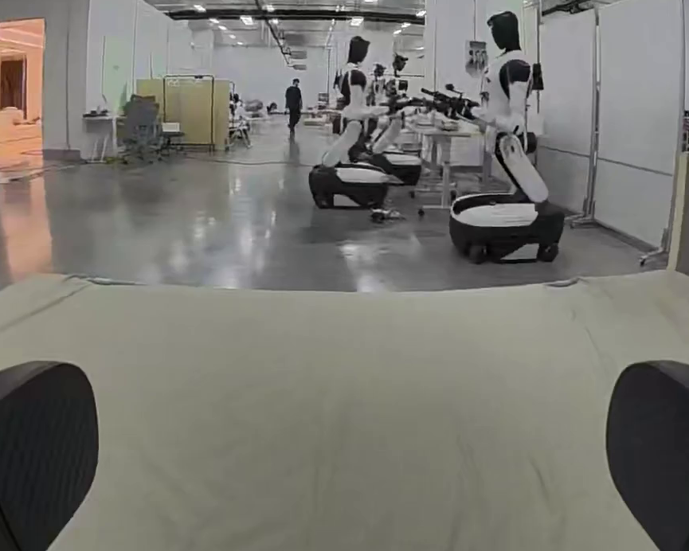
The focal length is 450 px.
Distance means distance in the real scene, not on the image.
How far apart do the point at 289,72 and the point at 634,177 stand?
599.6cm

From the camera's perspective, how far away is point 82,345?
0.864m

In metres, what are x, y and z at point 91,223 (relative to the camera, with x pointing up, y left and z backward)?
(0.323, 2.102, -3.403)

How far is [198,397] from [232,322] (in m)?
0.295

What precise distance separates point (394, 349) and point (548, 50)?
3.892 m

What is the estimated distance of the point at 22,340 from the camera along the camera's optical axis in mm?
832

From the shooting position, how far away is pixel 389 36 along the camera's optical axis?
23.352 feet

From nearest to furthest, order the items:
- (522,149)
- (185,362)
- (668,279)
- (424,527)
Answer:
(424,527) → (185,362) → (668,279) → (522,149)

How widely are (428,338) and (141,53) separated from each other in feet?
25.671

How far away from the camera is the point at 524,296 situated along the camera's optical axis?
3.821ft

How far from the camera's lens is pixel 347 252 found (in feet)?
9.887

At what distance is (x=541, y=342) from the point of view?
93.0 cm

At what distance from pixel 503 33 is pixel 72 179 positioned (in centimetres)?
518.6

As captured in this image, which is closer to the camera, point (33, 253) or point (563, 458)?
point (563, 458)

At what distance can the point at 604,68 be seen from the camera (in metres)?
2.833

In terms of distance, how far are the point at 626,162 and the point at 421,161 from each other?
8.620ft

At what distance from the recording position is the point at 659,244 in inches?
99.80

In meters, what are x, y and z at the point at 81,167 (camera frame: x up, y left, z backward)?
(1.344, 3.823, -5.742)

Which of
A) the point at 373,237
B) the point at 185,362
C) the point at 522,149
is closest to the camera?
the point at 185,362

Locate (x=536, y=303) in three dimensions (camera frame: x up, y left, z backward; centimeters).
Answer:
(-9.2, -48.9, -111.6)

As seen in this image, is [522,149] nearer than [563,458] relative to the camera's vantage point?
No

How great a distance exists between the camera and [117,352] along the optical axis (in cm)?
86.0
